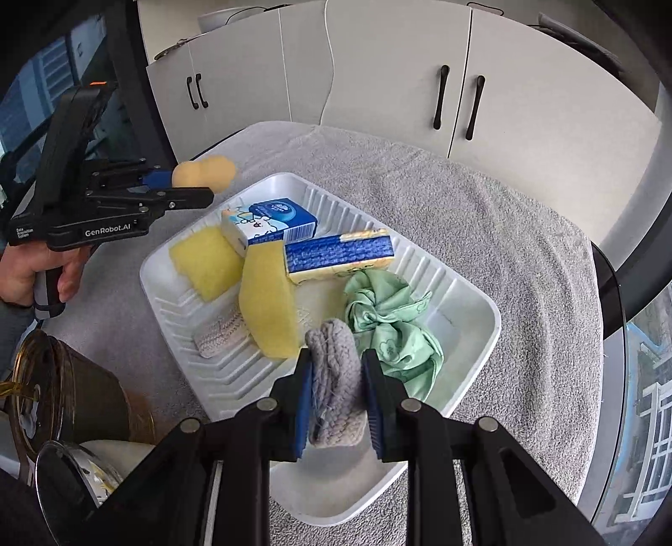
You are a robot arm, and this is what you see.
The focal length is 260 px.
[request] Which has the larger depth value, the green cloth near (386, 324) or the blue-and-yellow pack near (339, 254)?
[reply] the blue-and-yellow pack
[request] depth from camera for the blue tissue pack near (272, 219)
Roughly is fine. Spell it out.
[reply] two hundred eight millimetres
[request] Which is nearer to us in this shot, the grey towel near (482, 219) or the grey knitted cloth near (336, 378)?
[reply] the grey knitted cloth
[request] I'm trying to tell which is farther from the camera, the point at (281, 108) or the point at (494, 108).
[reply] the point at (281, 108)
[request] I'd like to know which is nearer the camera: the point at (215, 279) or the point at (154, 455).
[reply] the point at (154, 455)
[request] What distance is the point at (397, 390) from the camera at? Roughly is fine. Spell it out.
[reply] eighty-six millimetres
[request] How far is the point at (188, 239) from me, looking through this camera? Roughly is fine. Spell it out.
[reply] two hundred twenty-two millimetres
